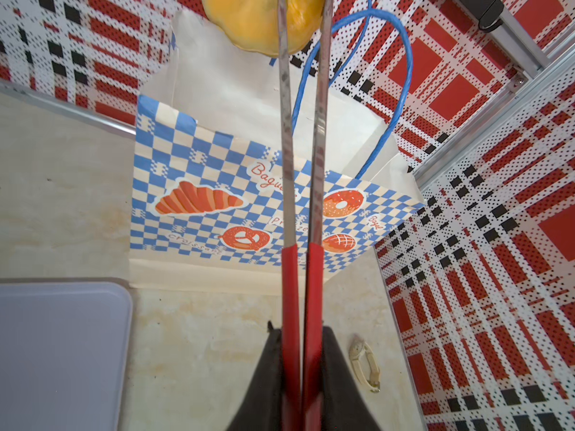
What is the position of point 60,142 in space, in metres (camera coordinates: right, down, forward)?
(-0.361, -0.110, 0.405)

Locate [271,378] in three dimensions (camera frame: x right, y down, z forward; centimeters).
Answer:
(-0.4, 4.1, 6.6)

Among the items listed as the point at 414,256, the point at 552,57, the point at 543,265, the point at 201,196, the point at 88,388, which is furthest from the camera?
the point at 414,256

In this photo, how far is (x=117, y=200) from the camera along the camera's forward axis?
0.39 meters

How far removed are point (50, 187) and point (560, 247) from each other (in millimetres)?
763

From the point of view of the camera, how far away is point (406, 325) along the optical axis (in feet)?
1.81

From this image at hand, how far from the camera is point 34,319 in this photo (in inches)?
10.90

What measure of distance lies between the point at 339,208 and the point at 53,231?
1.212 ft

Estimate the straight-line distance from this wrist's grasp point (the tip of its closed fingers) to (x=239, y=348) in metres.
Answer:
0.29

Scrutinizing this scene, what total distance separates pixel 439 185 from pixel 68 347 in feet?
2.28

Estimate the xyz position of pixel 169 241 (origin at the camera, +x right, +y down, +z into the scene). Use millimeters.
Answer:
(-123, 25, 262)

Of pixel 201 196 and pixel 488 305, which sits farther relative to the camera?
pixel 488 305

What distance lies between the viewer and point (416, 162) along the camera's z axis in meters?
0.58

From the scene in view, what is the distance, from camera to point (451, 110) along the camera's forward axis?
1.580ft

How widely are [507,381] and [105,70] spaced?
84.4cm

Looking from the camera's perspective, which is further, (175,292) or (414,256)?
(414,256)

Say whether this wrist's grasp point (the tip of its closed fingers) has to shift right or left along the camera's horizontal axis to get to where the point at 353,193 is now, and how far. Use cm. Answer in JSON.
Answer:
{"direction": "right", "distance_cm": 5.9}

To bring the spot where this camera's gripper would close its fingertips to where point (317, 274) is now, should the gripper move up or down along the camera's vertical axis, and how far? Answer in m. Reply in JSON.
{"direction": "up", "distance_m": 0.030}

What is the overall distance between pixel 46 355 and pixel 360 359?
16.25 inches

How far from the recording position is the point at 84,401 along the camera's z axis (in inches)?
10.20

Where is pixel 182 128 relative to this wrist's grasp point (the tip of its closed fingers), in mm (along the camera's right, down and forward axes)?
(-73, -102, 66)

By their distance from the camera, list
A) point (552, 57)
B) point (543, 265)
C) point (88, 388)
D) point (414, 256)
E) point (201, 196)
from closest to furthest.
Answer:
1. point (201, 196)
2. point (88, 388)
3. point (543, 265)
4. point (552, 57)
5. point (414, 256)

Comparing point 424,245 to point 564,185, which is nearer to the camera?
point 564,185

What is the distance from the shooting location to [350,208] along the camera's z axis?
0.25m

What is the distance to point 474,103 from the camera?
46.8cm

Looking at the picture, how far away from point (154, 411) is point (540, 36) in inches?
30.07

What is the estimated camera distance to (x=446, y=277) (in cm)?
49.7
